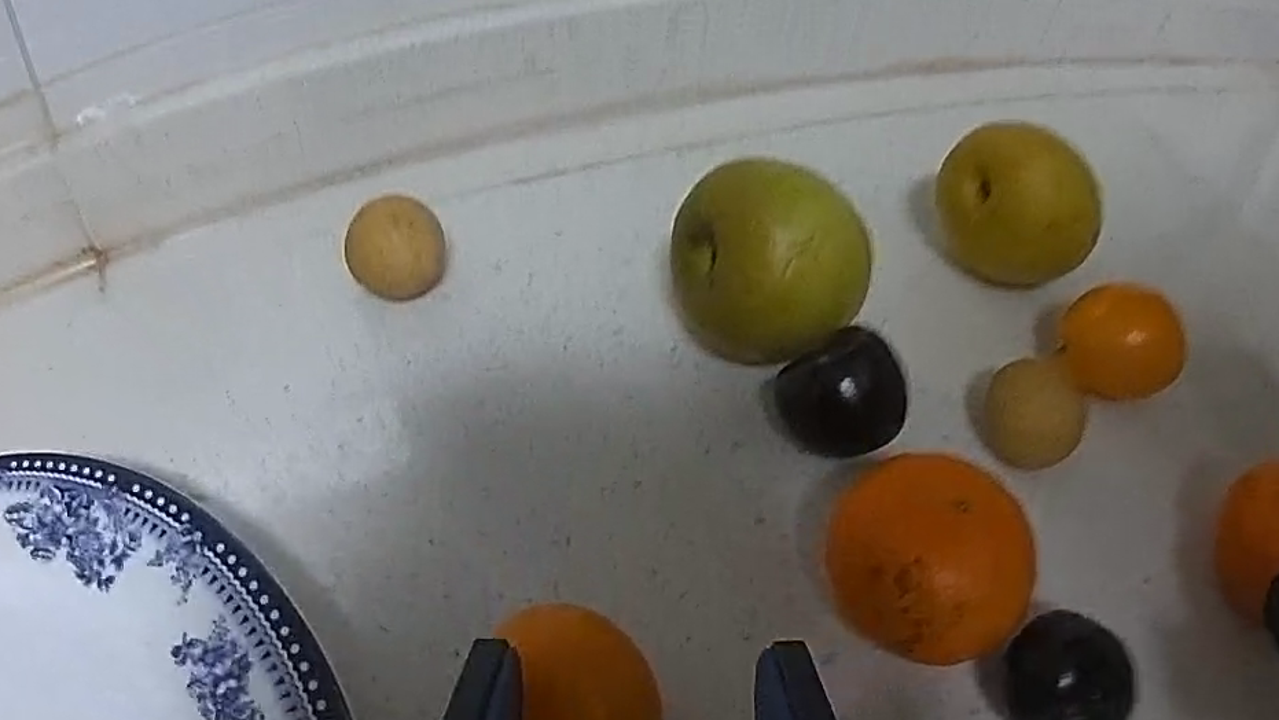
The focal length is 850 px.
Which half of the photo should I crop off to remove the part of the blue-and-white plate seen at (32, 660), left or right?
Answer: left
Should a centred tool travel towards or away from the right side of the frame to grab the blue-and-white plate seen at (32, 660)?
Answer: away from
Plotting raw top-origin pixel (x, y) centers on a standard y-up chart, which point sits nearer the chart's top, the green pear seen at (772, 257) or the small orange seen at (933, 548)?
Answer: the small orange
